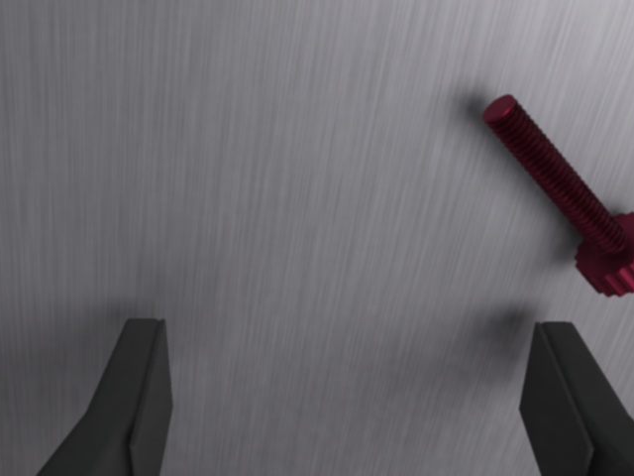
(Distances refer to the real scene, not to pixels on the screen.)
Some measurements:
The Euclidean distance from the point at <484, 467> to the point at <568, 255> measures 5.5 cm.
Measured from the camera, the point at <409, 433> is 17.2 cm away.
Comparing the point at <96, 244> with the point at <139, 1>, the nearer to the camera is the point at <139, 1>.
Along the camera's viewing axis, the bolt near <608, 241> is 13.6 cm out.
